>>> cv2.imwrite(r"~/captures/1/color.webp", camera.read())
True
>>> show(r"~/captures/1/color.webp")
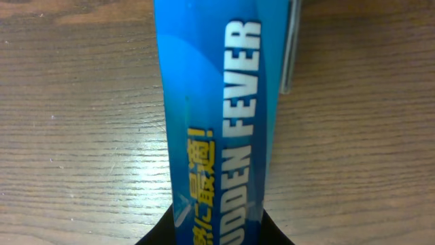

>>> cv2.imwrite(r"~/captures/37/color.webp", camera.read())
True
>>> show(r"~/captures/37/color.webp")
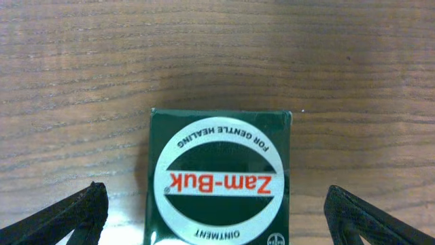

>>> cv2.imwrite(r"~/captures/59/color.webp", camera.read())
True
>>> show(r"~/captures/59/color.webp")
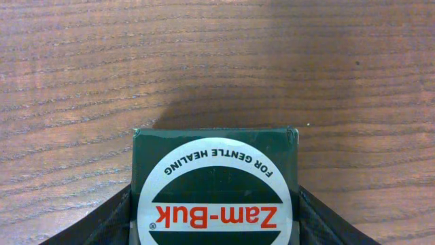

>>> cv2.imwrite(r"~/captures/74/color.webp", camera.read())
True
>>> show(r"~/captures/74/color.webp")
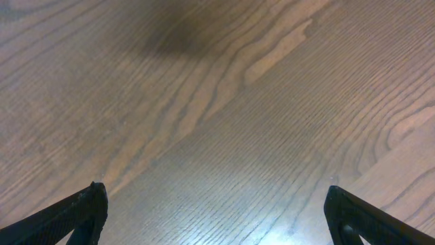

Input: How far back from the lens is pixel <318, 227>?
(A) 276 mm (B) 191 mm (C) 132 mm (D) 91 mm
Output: (A) 276 mm
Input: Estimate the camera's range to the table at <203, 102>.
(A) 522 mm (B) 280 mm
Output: (B) 280 mm
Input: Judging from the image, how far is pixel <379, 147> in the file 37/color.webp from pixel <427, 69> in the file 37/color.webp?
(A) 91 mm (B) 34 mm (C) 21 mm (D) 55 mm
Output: (D) 55 mm
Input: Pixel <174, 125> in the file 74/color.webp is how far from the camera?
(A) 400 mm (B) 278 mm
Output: (B) 278 mm
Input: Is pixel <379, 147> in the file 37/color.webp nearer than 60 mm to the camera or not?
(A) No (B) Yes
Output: (A) No
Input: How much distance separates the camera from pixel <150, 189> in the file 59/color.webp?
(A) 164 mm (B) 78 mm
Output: (B) 78 mm
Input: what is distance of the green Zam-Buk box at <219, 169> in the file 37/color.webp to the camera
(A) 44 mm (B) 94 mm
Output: (B) 94 mm
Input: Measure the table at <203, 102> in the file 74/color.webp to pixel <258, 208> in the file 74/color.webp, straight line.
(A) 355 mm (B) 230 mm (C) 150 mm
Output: (C) 150 mm
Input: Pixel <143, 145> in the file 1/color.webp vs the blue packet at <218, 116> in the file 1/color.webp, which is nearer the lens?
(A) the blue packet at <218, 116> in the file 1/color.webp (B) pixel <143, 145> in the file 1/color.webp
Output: (A) the blue packet at <218, 116> in the file 1/color.webp
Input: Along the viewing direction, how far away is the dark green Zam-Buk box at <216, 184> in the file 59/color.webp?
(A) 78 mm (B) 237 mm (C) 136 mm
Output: (A) 78 mm
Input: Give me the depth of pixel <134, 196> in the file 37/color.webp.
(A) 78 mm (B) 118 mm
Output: (B) 118 mm
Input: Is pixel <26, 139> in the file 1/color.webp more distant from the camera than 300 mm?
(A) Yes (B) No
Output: (B) No
